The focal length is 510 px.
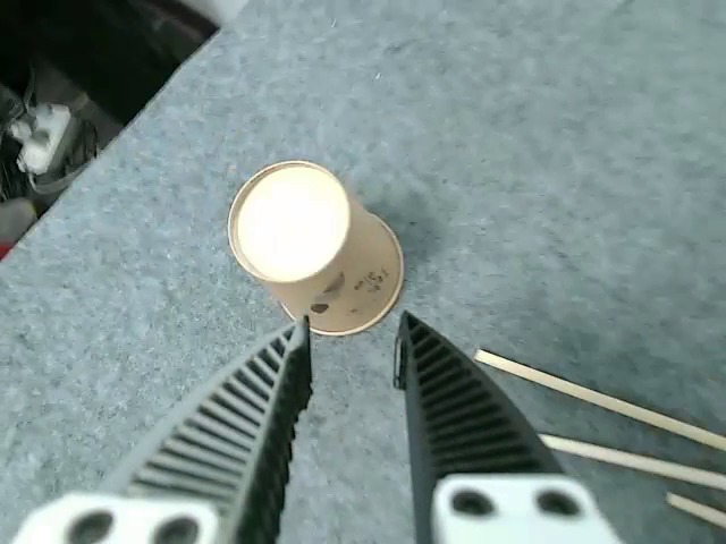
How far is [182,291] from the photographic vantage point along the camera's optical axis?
29.7 cm

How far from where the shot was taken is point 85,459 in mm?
280

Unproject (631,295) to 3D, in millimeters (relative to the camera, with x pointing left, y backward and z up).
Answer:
(-135, -251, -14)

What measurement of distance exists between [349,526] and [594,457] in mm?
116

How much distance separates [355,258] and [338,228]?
1.9cm

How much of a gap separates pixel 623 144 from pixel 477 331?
0.419ft

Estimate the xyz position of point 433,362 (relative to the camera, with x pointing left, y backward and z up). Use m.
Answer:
(-0.017, -0.110, -0.020)

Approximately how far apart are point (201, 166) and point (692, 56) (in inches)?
11.24

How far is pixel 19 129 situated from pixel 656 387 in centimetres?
122.9

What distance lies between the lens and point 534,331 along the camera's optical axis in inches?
9.91

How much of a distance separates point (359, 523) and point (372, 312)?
98 mm

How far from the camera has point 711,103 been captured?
10.75 inches

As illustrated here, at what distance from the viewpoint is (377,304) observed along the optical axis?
0.842 feet

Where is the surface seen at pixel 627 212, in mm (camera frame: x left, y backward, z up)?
(-140, -263, 28)

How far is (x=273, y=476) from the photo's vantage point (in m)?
0.09

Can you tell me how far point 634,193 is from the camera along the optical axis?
26.6cm

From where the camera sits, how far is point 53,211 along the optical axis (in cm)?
32.2

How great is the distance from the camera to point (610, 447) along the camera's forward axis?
9.27 inches
